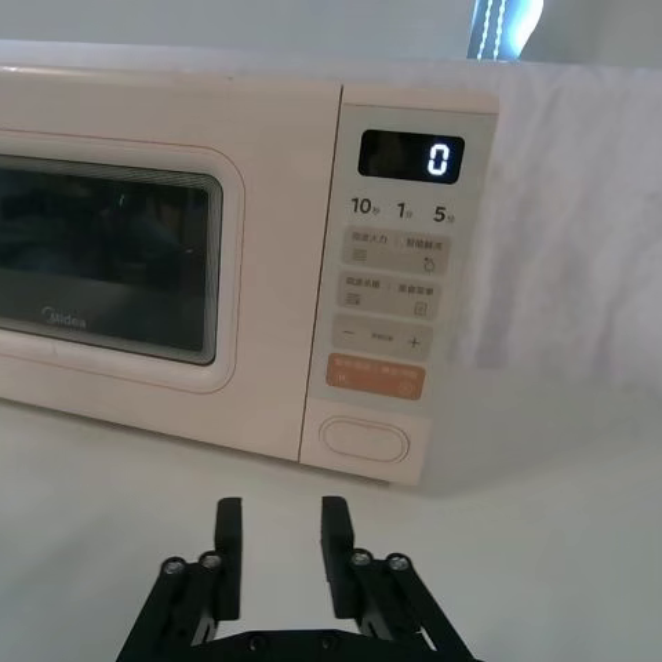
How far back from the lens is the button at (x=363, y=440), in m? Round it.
approx. 0.35 meters

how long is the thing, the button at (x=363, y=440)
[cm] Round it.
approx. 6 centimeters

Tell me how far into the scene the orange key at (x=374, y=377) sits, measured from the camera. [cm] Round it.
approx. 33 centimeters

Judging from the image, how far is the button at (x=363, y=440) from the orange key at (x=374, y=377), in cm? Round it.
approx. 5 centimeters

